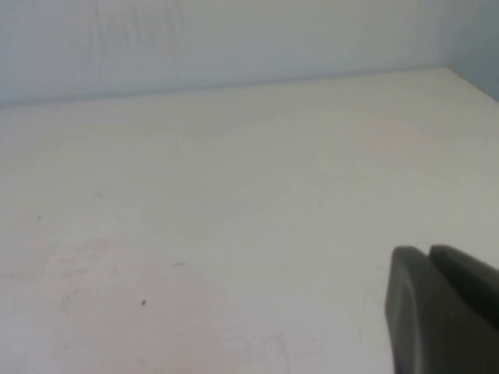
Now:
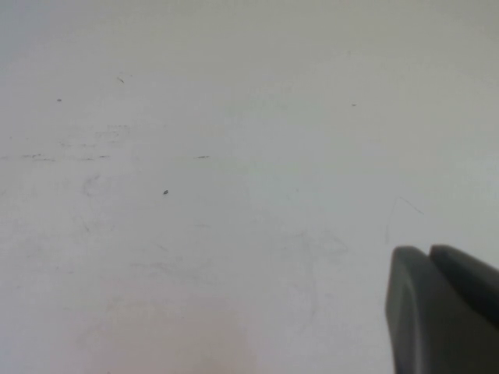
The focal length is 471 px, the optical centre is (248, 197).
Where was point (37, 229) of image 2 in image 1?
[15, 350]
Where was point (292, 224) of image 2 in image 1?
[267, 326]
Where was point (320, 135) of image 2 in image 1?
[289, 236]
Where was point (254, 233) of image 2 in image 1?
[230, 339]
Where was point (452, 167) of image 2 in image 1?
hidden
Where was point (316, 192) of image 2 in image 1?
[288, 293]
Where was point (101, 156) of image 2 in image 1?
[80, 270]
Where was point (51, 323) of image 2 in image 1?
out of view
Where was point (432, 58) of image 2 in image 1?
[386, 157]
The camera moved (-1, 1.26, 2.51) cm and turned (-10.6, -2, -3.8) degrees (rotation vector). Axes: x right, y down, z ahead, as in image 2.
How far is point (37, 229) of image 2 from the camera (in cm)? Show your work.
Same point in image 1: (15, 350)
Lens distortion: small
With the camera's turn undone = (15, 350) rotated by (10.6, 2, 3.8) degrees = (37, 242)
Shift in y = 242 - 229 = 13 px
Pixels from centre = 242 - 197 = 45 px
Depth = (focal length * move down - pixels from centre * move ahead) / shift = (471 * 1.26 - 45 * 2.51) / 13 = (593.46 - 112.95) / 13 = 480.51 / 13 = 37.0 cm
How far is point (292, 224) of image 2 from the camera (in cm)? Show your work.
Same point in image 1: (267, 326)
Lens distortion: small
With the camera's turn undone = (267, 326) rotated by (10.6, 2, 3.8) degrees = (277, 238)
Shift in x = 277 - 292 = -15 px
Pixels from centre = 277 - 248 = 29 px
Depth = (focal length * move right - pixels from centre * move ahead) / shift = (471 * (-1) - 29 * 2.51) / (-15) = (-471 - 72.79) / (-15) = -543.79 / (-15) = 36.3 cm
